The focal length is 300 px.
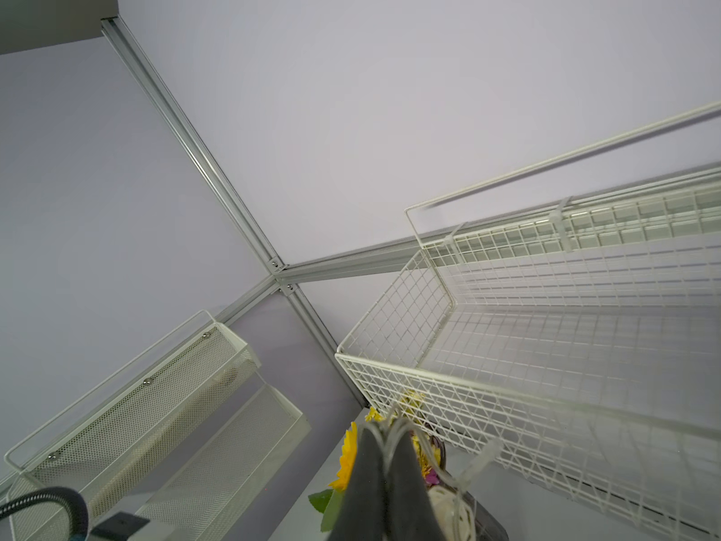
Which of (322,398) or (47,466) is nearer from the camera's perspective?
(47,466)

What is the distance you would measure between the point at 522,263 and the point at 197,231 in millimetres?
626

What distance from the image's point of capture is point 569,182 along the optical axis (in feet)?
0.733

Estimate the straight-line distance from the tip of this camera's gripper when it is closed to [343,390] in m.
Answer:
0.776

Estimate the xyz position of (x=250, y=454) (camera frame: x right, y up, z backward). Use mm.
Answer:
(-211, -334, -615)

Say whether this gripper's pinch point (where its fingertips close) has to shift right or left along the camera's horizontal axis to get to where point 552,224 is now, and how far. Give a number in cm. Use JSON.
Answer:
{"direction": "right", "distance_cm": 14.1}

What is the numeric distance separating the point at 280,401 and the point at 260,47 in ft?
1.923

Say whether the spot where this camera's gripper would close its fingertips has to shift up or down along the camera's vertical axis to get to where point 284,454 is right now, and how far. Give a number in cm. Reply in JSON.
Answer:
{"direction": "down", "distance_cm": 27.2}

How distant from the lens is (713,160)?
0.165m

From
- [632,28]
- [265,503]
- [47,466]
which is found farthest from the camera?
[265,503]

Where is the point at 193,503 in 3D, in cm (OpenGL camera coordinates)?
(-29.4, -38.6, -57.1)

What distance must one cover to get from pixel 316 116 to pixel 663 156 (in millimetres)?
335

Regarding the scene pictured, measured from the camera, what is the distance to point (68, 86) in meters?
0.562

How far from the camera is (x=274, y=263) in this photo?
72.5cm

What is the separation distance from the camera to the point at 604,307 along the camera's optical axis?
0.265m

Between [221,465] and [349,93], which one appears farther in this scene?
[221,465]

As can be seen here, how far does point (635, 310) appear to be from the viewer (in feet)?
0.814

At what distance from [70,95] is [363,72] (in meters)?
0.583

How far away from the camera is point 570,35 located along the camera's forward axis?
0.587ft

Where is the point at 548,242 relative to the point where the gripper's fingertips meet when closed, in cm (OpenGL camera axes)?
(14.6, 7.0, -14.0)

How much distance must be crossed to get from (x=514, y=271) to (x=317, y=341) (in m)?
0.584

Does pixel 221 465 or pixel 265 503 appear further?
pixel 265 503

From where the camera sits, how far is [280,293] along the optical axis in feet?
2.454

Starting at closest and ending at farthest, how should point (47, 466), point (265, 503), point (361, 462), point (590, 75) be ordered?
point (361, 462), point (590, 75), point (47, 466), point (265, 503)

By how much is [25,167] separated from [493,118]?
713 mm

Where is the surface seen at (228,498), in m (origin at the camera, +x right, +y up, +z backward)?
(-0.232, -0.378, -0.567)

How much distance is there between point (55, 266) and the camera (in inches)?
21.37
